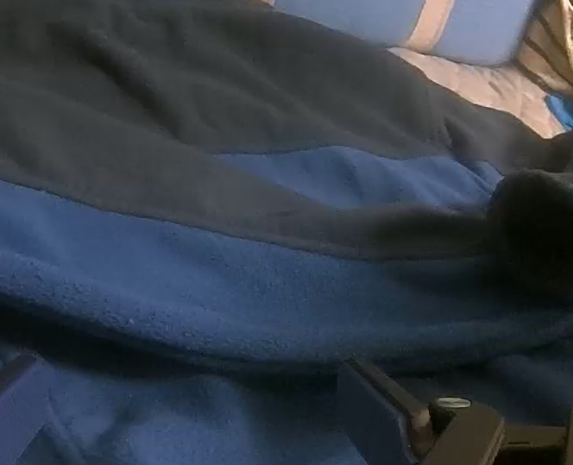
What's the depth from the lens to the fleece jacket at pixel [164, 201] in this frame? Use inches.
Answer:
12.8in
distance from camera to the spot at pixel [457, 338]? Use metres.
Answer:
0.273m
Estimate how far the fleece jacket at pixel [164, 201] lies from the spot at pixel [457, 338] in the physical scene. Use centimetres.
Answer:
15.9cm
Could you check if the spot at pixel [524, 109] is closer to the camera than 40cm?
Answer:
No
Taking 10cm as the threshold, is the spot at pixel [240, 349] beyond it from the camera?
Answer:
Yes
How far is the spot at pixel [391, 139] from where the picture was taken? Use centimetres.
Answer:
46.7cm
